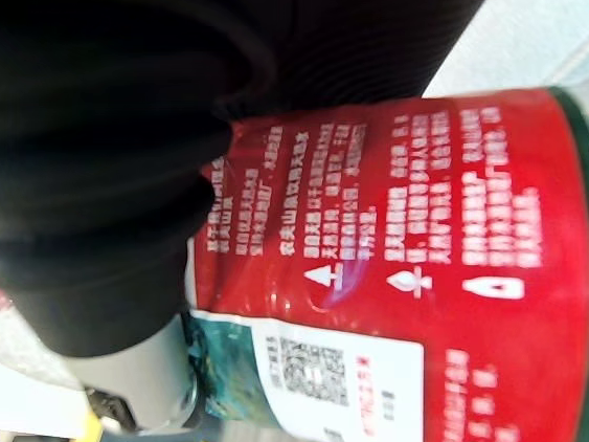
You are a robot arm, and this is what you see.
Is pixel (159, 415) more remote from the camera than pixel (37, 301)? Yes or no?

Yes.

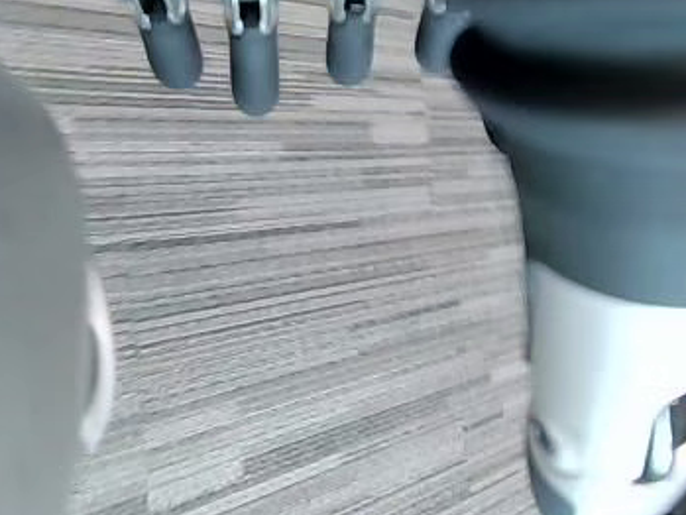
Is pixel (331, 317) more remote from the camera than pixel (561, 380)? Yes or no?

Yes.

